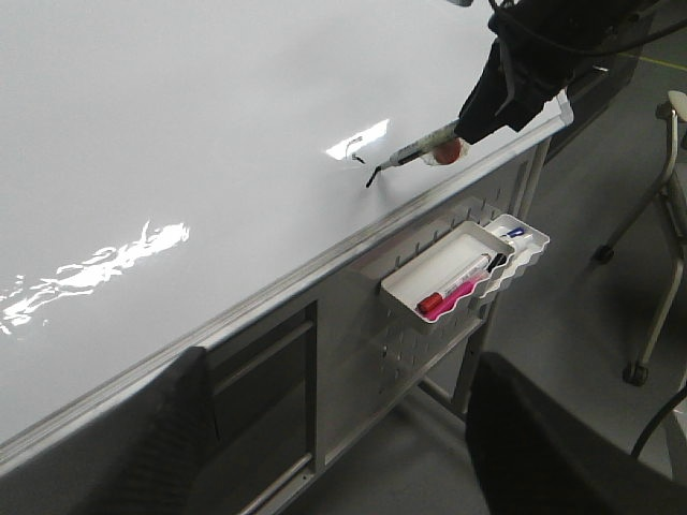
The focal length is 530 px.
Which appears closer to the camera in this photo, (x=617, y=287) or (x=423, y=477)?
(x=423, y=477)

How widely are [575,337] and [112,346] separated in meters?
1.552

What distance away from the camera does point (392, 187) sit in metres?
0.532

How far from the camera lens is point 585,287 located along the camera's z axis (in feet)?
5.944

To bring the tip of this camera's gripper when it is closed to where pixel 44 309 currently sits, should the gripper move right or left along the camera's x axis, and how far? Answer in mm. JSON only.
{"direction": "left", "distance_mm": 190}

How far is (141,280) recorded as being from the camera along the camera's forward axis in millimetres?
376

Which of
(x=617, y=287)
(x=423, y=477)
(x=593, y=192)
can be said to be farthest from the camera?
(x=593, y=192)

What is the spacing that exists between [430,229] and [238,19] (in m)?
0.368

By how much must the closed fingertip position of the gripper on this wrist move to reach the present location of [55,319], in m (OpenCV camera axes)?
(-0.185, 0.020, 0.227)

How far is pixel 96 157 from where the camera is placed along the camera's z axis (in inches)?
14.40

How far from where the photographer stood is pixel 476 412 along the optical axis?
0.358 feet

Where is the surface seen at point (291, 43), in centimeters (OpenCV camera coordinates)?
(-4.7, -17.1, 47.1)

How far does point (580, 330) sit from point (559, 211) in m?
0.658

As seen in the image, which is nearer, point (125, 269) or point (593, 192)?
point (125, 269)

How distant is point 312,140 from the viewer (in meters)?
0.478

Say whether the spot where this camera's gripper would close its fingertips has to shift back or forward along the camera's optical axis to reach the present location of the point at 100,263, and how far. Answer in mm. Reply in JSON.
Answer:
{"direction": "forward", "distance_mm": 245}

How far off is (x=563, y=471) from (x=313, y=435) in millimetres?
679

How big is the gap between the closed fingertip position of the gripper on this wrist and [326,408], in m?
0.608

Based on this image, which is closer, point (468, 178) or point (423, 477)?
point (468, 178)

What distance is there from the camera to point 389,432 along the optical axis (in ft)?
4.409

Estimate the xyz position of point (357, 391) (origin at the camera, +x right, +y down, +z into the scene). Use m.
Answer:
(0.019, 0.221, 0.755)

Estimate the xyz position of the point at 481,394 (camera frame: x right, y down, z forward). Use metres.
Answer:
(0.027, 0.031, 0.106)

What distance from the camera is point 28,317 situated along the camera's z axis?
33.5 centimetres

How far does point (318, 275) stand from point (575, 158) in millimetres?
2356

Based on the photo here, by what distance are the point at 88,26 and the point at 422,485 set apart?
1.190 metres

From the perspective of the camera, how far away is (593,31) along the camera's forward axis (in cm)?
32.7

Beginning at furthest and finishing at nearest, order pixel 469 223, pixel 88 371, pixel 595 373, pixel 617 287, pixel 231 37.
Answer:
1. pixel 617 287
2. pixel 595 373
3. pixel 469 223
4. pixel 231 37
5. pixel 88 371
